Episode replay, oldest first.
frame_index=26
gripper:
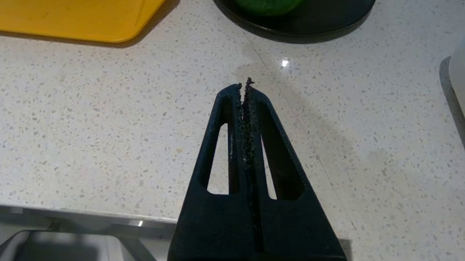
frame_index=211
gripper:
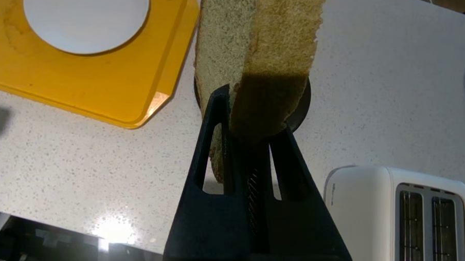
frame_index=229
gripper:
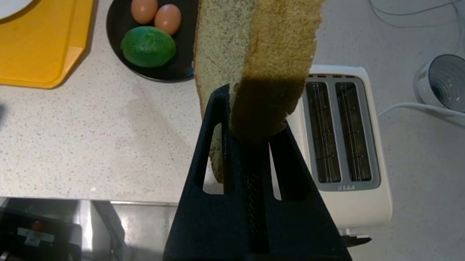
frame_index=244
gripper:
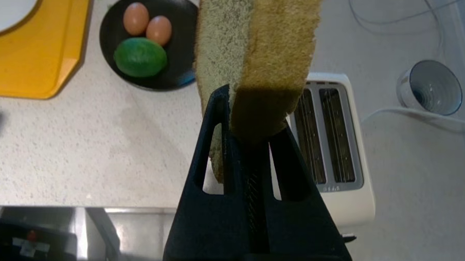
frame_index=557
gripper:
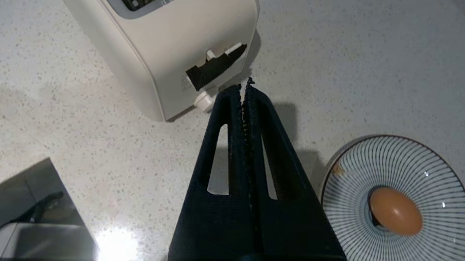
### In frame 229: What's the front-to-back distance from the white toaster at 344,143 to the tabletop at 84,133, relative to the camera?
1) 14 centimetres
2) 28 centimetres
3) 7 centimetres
3

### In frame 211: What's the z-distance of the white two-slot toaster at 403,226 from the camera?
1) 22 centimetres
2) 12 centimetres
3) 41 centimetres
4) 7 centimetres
3

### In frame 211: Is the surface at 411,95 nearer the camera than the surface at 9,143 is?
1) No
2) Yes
1

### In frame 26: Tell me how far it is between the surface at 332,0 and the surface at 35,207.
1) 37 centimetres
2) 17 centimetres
1

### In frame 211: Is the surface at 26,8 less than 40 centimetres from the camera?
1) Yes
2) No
2

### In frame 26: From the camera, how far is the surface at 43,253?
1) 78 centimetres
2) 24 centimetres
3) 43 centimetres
1

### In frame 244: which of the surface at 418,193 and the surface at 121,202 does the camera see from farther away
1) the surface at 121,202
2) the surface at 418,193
2

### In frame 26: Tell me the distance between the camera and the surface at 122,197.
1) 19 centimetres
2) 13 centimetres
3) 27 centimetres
3

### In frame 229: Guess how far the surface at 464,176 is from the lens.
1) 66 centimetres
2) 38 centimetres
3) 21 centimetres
1

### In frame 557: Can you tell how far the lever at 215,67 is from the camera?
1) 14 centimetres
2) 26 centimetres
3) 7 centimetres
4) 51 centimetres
2

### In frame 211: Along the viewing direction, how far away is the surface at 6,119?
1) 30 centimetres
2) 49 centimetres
2

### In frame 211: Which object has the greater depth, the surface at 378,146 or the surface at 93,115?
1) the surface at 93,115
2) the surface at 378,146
2

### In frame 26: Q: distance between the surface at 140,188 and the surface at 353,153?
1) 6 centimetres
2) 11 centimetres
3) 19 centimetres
3

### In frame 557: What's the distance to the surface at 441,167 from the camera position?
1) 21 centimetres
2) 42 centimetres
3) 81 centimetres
2

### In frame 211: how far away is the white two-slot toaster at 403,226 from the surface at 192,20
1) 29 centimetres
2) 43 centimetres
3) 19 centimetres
2

